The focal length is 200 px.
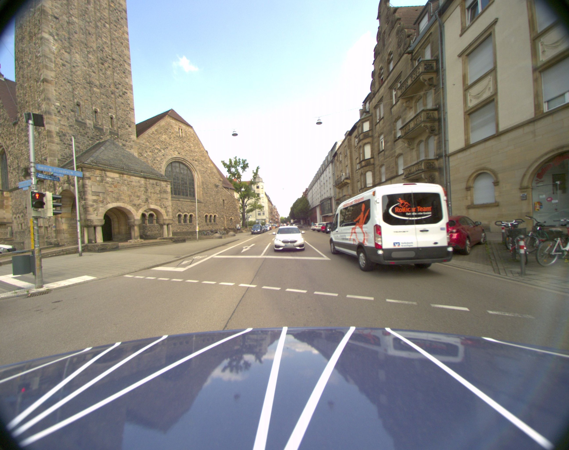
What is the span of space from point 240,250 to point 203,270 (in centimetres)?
594

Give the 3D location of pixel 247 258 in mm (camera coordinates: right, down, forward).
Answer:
(-1973, 1648, 10395)

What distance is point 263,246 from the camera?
15526 mm

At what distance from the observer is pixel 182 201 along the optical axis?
101 feet

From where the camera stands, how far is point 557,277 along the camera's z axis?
15.8 feet

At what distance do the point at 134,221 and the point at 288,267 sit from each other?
56.9 feet

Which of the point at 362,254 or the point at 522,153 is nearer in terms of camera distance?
the point at 362,254

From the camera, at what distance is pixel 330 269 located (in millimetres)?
7204

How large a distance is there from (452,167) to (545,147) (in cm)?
489

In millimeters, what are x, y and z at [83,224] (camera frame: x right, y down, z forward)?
(-15433, -249, 15237)

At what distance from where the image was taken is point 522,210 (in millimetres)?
9816

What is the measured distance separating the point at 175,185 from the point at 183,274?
2728cm

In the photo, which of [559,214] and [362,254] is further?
[559,214]

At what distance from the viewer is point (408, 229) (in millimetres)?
4389

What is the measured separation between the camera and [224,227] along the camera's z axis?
127 feet

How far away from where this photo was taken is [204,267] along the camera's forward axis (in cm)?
908

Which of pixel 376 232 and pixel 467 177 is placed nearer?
pixel 376 232

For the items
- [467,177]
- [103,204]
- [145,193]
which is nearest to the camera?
[467,177]

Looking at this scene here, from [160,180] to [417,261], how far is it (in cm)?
2301

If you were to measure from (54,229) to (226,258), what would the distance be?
722 inches

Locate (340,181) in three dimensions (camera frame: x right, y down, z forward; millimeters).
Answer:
(10340, -8678, 37960)

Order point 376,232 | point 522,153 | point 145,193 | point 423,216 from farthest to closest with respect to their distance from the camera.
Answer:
1. point 145,193
2. point 522,153
3. point 376,232
4. point 423,216

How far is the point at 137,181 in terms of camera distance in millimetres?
18435
